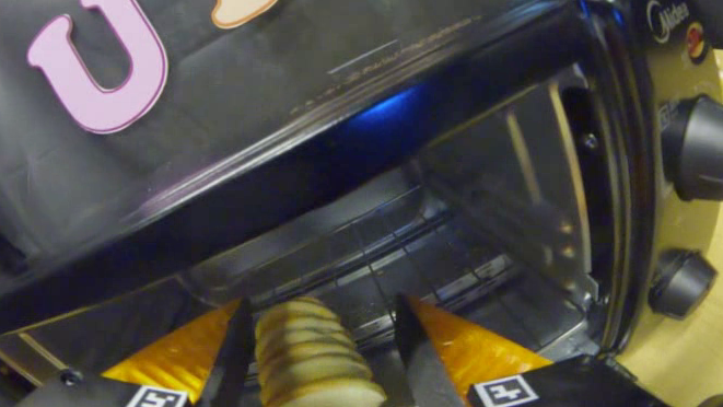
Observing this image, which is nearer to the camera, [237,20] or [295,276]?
[295,276]

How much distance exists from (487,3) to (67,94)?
0.792 m

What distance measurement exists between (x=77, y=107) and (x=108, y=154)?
0.124 metres

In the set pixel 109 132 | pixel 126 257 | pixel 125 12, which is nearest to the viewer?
pixel 126 257

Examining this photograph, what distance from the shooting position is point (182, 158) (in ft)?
1.808

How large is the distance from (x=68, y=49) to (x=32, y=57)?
11.2 cm

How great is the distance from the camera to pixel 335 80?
0.520 metres

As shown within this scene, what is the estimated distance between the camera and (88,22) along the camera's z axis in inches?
16.16

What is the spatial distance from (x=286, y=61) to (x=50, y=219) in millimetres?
645

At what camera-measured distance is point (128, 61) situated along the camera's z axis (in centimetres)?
45.9

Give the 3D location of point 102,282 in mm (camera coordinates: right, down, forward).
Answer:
(-51, 21, 57)

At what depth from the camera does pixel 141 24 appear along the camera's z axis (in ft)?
1.405

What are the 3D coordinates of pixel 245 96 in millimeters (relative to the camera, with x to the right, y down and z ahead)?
(-179, -188, 513)

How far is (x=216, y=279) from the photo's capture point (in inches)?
11.66

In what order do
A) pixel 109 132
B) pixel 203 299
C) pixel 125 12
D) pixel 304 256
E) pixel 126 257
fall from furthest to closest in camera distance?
1. pixel 109 132
2. pixel 125 12
3. pixel 304 256
4. pixel 203 299
5. pixel 126 257

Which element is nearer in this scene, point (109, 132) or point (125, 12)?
point (125, 12)

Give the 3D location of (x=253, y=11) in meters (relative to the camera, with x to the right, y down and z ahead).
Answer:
(-0.158, -0.328, 0.446)

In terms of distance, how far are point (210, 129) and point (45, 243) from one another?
54.9cm

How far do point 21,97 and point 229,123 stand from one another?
48.7 cm

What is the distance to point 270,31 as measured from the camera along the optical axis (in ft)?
1.531

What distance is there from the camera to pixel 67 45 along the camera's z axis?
0.422 metres

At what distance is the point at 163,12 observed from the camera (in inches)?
16.67

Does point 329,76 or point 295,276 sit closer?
point 295,276
